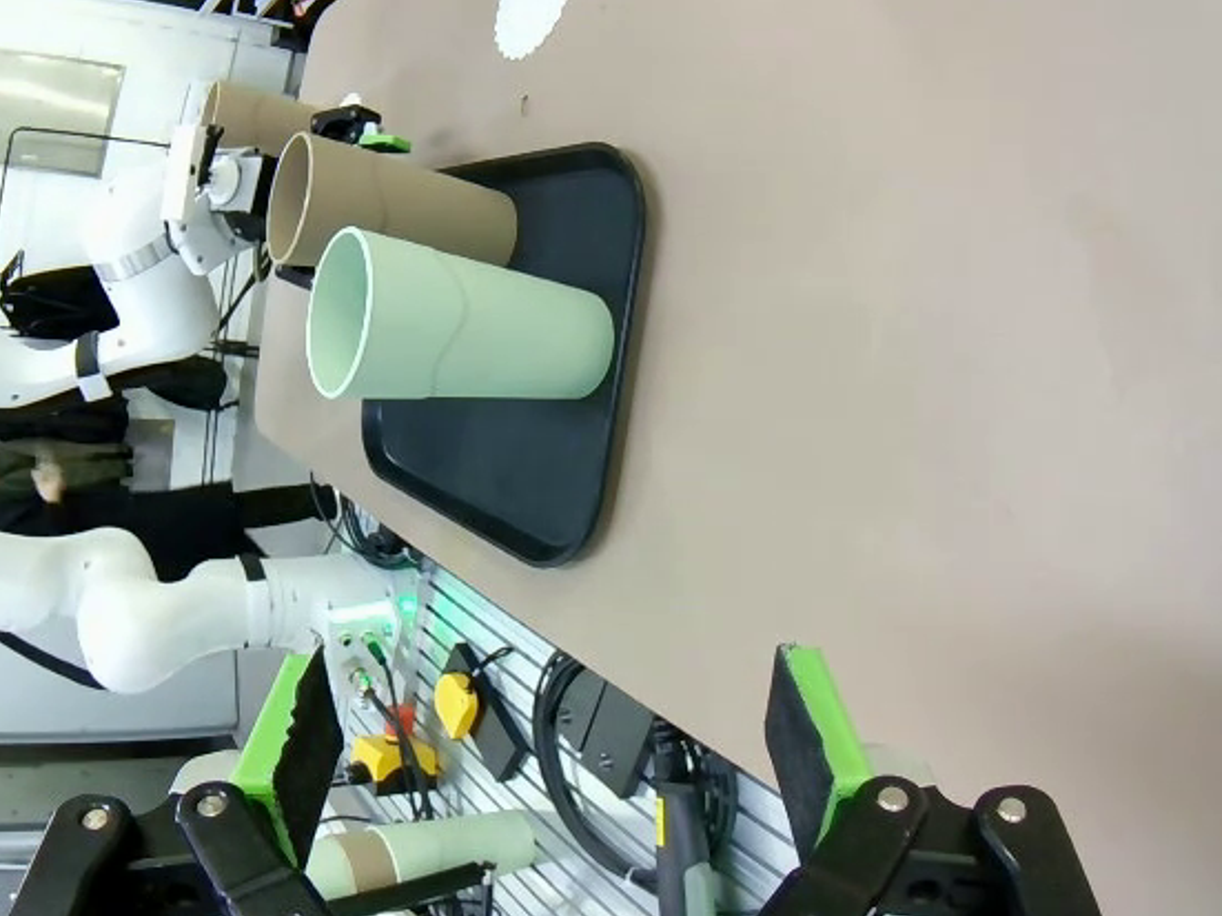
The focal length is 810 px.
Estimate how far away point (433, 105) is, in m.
0.67
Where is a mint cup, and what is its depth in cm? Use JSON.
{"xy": [411, 320], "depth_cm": 37.7}
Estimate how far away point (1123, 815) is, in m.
0.21
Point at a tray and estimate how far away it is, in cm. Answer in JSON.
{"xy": [511, 469], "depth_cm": 54.8}
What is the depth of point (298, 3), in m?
3.00
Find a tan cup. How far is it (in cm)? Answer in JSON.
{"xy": [333, 185], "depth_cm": 46.2}
